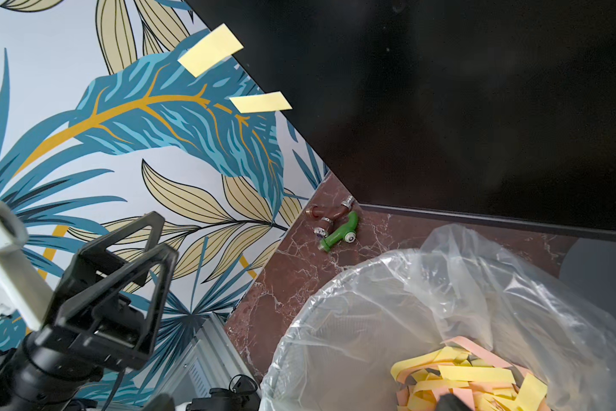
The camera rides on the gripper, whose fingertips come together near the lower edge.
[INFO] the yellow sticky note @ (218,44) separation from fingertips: 9.6 inches
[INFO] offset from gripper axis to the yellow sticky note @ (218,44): 2.7 inches to the left and 4.6 inches up
